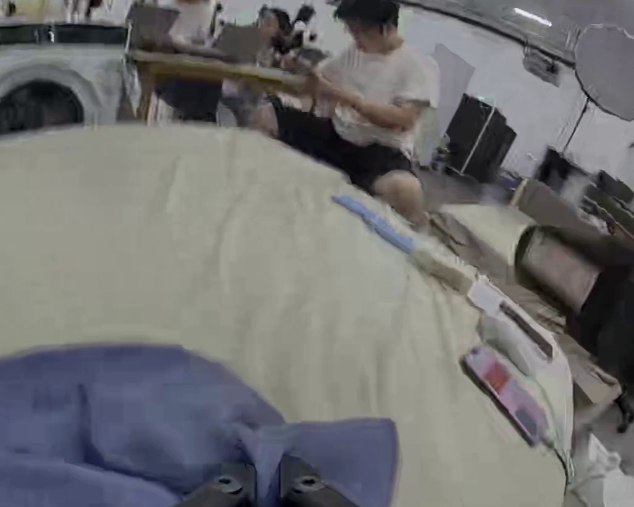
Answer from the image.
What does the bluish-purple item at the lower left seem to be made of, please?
Fabric
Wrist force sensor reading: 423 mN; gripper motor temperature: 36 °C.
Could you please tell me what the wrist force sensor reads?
423 mN
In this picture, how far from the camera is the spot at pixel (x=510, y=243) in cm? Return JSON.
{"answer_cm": 168.7}
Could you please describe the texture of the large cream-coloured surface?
Lightly wrinkled, with soft creases
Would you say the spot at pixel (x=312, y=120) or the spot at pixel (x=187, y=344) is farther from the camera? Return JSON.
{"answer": "spot at pixel (x=312, y=120)"}
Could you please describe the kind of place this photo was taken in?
It is a busy indoor room with pale walls, people and various equipment.
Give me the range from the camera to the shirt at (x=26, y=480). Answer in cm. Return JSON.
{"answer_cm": 12.0}
